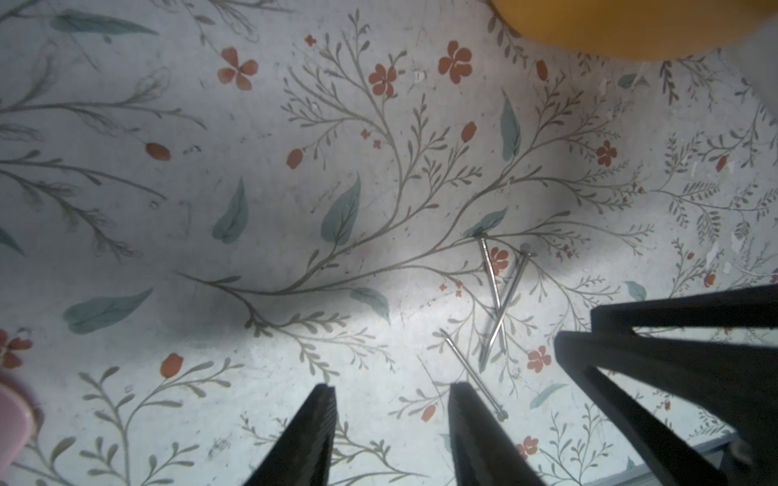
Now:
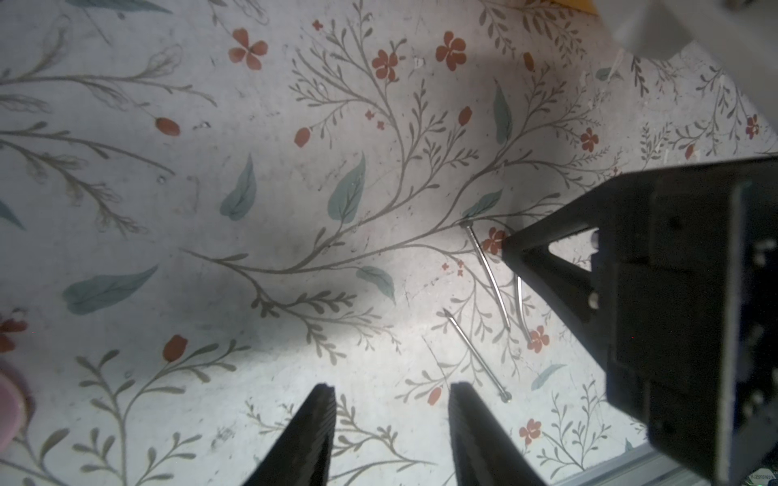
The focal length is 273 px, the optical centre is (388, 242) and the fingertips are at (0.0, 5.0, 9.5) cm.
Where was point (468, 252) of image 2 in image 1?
[467, 272]
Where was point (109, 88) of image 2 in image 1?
[99, 114]
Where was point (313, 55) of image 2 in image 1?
[306, 72]
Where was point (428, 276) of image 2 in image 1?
[425, 297]
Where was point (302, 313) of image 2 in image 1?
[295, 333]
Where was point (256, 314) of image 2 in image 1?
[249, 334]
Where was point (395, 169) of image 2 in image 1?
[392, 189]
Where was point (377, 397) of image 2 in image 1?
[371, 413]
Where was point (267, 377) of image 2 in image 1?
[261, 393]
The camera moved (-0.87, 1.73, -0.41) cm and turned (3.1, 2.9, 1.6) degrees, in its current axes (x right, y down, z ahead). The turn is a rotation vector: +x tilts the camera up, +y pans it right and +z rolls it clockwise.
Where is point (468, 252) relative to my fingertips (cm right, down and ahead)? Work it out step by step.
In image 1: (467, 272)
Lens distortion: small
Corrected for the turn = (467, 272) rotated by (-3.1, -2.9, -1.6) degrees = (454, 285)
Parallax in y = 285 - 252 = 33 px
Pixels from centre = 285 - 242 = 43 px
Depth = (focal length * move down - pixels from centre * move ahead) / parallax = (273 * 1.73 - 43 * (-0.41)) / 33 = (472.29 - (-17.63)) / 33 = 489.92 / 33 = 14.8 cm
Right of the camera = (x - centre x) * depth / focal length = (468 - 388) * 14.8 / 273 = 4.3 cm
Down from the camera = (y - centre y) * depth / focal length = (252 - 242) * 14.8 / 273 = 0.5 cm
From the fingertips = (right, down, depth) - fingertips = (4.3, 0.5, 14.8) - (0.0, 5.0, 9.5) = (4.3, -4.5, 5.3) cm
If I closed now, would that point be between the fingertips? no
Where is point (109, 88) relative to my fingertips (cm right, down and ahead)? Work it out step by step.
In image 1: (99, 114)
Lens distortion: small
Corrected for the turn = (99, 114) rotated by (-3.1, -2.9, -1.6) degrees = (72, 133)
Parallax in y = 133 - 88 = 45 px
Pixels from centre = 133 - 242 = -109 px
Depth = (focal length * move down - pixels from centre * move ahead) / parallax = (273 * 1.73 - (-109) * (-0.41)) / 45 = (472.29 - 44.69) / 45 = 427.6 / 45 = 9.5 cm
Right of the camera: about -9.7 cm
Down from the camera: about -5.1 cm
From the fingertips = (right, down, depth) - fingertips = (-9.7, -5.1, 9.5) - (0.0, 5.0, 9.5) = (-9.7, -10.1, 0.0) cm
If I closed now, would that point be between the fingertips? no
